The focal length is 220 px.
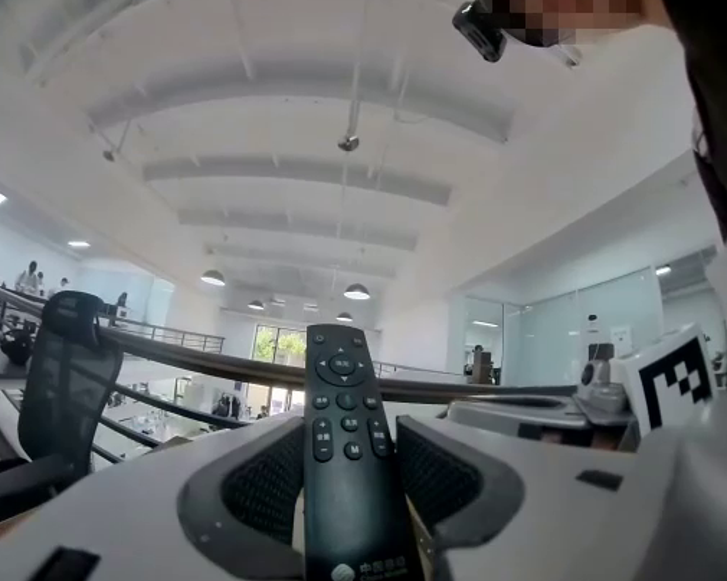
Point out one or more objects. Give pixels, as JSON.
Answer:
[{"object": "remote control", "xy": [346, 501]}]

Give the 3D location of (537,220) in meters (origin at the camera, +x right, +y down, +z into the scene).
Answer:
(1.582, -0.659, 1.695)

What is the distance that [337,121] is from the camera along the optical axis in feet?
7.76

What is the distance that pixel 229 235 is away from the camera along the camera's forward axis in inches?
180.15

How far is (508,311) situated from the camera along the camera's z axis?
3947 millimetres

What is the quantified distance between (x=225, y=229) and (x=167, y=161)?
77.54 inches

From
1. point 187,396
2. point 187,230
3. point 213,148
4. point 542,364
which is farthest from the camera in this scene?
point 187,396

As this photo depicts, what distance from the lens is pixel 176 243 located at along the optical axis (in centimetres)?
387.3

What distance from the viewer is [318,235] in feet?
14.86

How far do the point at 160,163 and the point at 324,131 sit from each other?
2962mm

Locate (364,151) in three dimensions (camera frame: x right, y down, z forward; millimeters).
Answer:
(48, -1944, 2813)

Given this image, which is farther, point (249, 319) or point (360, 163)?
point (249, 319)

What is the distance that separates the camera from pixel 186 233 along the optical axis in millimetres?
4126

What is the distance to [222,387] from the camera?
6174mm

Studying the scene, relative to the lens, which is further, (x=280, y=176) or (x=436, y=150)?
(x=280, y=176)

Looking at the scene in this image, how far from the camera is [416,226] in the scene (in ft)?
14.37

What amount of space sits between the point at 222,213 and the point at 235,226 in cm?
45.1

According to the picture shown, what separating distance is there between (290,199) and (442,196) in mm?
2690
